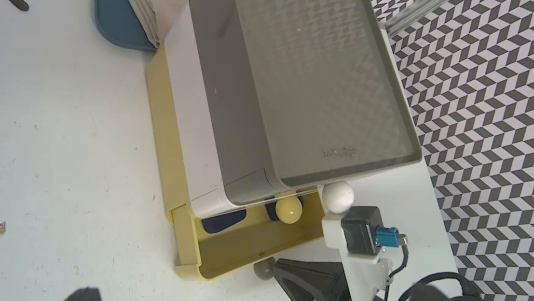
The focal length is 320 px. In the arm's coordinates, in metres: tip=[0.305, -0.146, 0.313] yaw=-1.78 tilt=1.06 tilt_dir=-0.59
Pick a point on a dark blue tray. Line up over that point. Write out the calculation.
Dark blue tray: pixel (114, 1)
Spot straight below the gripper: (73, 290)
Error right in the image ≈ -0.022 m, ignoring height (the point only appears right of the landing spot because of the viewpoint)
Error up in the image ≈ 0.322 m
Image right, in the arm's axes = (cos(yaw), sin(yaw)) = (cos(-1.78), sin(-1.78)) = (-0.208, -0.978)
Image up, in the arm's axes = (-sin(yaw), cos(yaw)) = (0.978, -0.208)
Move = error right * image right + error up * image up = -0.022 * (-0.208, -0.978) + 0.322 * (0.978, -0.208) = (0.319, -0.045) m
New position = tip + move = (0.305, -0.146) + (0.319, -0.045) = (0.624, -0.191) m
Distance to move = sqrt(0.319^2 + (-0.045)^2) = 0.322 m
Lined up already (within 0.02 m)? 0.322 >= 0.02, so no
